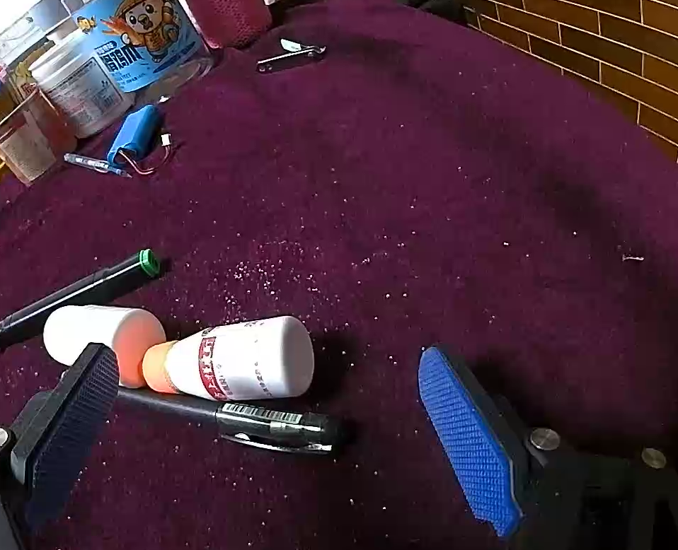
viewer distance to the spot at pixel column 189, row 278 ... 20.4 cm
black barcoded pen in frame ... true
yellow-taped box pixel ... not found
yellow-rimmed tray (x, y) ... not in this picture
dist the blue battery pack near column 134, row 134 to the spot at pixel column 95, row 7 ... 13.4 cm
